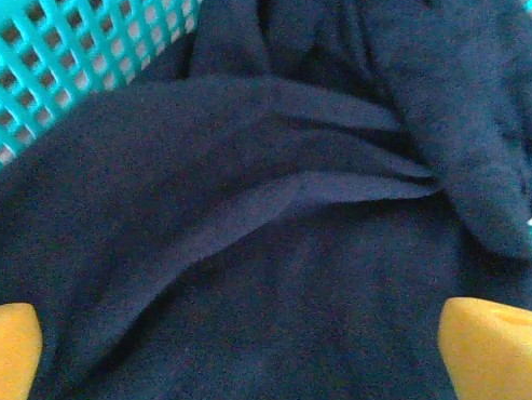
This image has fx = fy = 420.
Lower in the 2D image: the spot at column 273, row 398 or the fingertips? the spot at column 273, row 398
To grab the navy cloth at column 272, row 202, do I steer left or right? right
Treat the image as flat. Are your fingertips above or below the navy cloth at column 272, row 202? below
